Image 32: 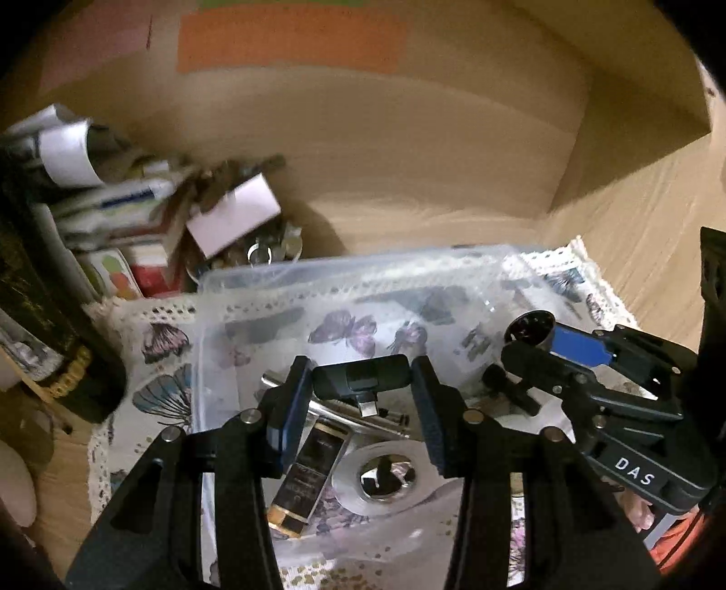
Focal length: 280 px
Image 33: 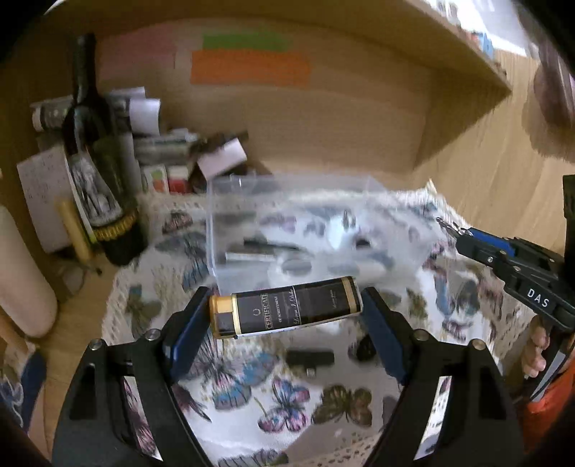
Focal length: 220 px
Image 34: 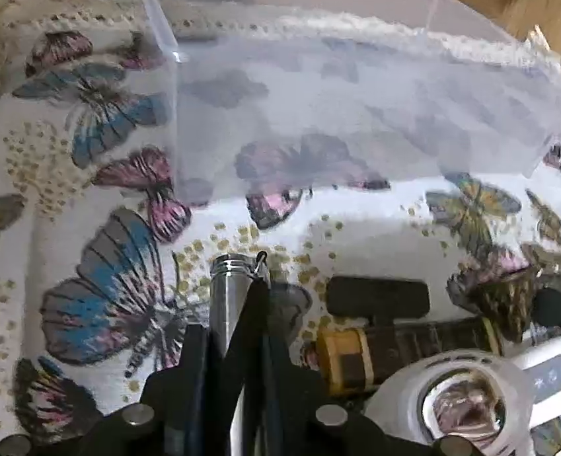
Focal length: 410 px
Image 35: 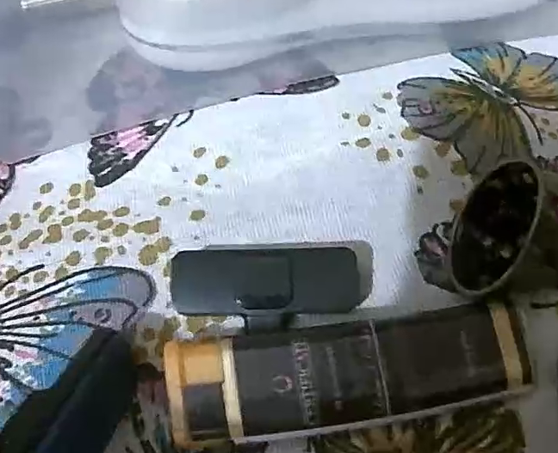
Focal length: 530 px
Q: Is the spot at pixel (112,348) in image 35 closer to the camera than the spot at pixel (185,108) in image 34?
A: yep
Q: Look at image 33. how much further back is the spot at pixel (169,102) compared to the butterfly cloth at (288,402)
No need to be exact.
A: 14 centimeters
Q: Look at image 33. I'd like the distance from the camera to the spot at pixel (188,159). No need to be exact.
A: 27 centimeters
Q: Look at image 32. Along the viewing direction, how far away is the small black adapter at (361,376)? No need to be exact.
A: 12 centimeters
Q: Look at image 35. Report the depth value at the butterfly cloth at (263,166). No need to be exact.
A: 14 centimeters
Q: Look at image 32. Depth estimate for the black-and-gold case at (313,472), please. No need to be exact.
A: 14 centimeters
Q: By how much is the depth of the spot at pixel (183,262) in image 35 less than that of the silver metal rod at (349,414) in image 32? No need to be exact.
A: 4 centimeters
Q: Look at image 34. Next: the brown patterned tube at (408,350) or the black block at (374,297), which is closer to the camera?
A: the brown patterned tube
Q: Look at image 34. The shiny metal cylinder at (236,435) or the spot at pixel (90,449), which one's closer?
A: the spot at pixel (90,449)
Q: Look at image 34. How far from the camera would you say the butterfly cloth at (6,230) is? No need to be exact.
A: 14 centimeters
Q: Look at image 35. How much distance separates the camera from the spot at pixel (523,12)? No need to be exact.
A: 16 centimeters
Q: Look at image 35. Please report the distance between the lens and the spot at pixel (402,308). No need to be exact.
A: 12 centimeters
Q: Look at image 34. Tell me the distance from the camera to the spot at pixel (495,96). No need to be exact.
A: 18 centimeters
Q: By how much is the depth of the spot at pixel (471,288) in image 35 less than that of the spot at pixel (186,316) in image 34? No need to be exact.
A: 2 centimeters
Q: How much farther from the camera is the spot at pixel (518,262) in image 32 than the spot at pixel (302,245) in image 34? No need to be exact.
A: 17 centimeters
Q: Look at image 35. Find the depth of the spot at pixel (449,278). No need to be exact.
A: 12 centimeters
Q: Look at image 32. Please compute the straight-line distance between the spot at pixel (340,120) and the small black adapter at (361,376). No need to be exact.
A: 23 centimeters
